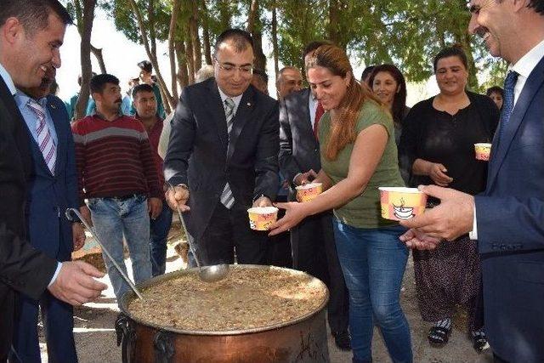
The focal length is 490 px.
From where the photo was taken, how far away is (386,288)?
3010 mm

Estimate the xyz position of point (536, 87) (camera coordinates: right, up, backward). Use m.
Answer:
(0.95, 0.33, -1.75)

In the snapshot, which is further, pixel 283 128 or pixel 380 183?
pixel 283 128

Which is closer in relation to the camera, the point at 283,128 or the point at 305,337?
the point at 305,337

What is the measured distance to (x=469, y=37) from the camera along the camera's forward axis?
14430 millimetres

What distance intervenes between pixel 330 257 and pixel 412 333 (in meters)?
1.12

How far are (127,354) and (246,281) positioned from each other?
83cm

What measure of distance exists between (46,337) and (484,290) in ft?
10.2

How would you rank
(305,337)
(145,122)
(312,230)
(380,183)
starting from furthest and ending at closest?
(145,122) → (312,230) → (380,183) → (305,337)

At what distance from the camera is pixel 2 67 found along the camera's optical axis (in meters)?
2.08

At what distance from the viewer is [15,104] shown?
6.64ft

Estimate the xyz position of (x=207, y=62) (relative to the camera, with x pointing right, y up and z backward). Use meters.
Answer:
(-1.81, 3.35, -13.74)

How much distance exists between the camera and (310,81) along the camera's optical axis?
316 cm

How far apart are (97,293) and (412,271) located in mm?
4935

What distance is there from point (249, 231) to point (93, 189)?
1.82 metres

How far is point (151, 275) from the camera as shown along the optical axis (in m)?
5.26

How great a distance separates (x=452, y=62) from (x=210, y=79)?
6.92 ft

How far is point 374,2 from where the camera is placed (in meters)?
12.5

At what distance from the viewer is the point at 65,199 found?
11.6ft

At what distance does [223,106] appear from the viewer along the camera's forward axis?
3553 mm

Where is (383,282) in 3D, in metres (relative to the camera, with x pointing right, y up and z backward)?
(0.69, -0.63, -3.02)

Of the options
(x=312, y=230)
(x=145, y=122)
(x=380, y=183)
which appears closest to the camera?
(x=380, y=183)
